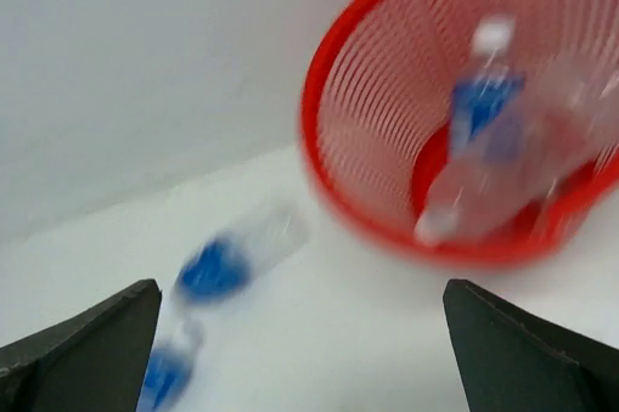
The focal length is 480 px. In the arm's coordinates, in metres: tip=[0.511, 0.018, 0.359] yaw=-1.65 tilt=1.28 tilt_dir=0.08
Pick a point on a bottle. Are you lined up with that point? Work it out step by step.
Bottle: at (488, 83)
Spot straight below the gripper: (484, 370)
Gap right in the picture ≈ 0.055 m
Gap up in the picture ≈ 0.213 m
Picture right, in the arm's axes = (cos(yaw), sin(yaw)) = (cos(-1.65), sin(-1.65)) = (-0.079, -0.997)
Picture up, in the arm's axes = (-sin(yaw), cos(yaw)) = (0.997, -0.079)
Move = gap right · picture right + gap up · picture up = 0.055 · (-0.079, -0.997) + 0.213 · (0.997, -0.079) = (0.208, -0.072) m
New position = tip + move = (0.511, 0.018) + (0.208, -0.072) = (0.719, -0.054) m
Length of the move = √(0.208² + (-0.072)²) = 0.220 m
Lined up (within 0.02 m)? 0.220 ≥ 0.02, so no
